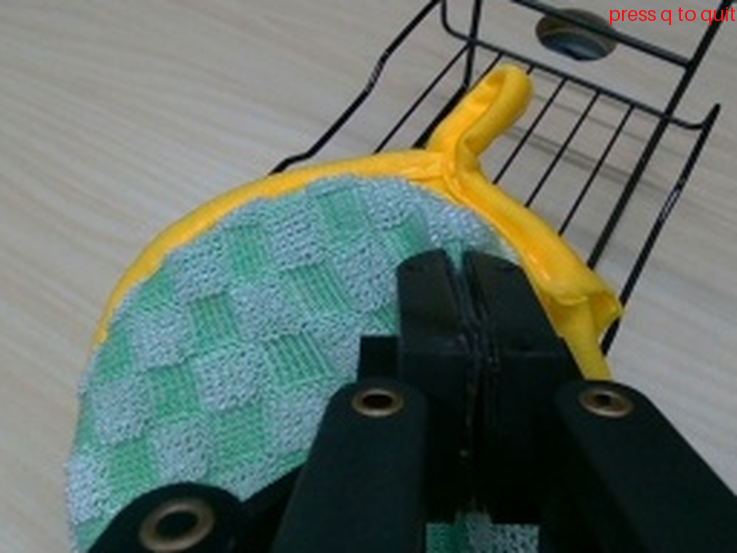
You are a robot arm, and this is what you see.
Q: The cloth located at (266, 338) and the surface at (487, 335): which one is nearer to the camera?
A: surface at (487, 335)
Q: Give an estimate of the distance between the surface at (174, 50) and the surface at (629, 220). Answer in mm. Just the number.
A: 277
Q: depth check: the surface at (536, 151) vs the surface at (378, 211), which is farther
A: surface at (536, 151)
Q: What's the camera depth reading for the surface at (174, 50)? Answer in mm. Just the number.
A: 377
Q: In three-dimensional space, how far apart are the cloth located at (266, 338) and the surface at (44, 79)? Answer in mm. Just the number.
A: 332
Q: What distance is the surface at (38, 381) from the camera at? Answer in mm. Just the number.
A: 269
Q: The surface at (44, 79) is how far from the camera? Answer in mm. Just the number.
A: 366
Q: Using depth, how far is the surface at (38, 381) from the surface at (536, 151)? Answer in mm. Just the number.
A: 259
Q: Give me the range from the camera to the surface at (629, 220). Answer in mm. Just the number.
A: 302
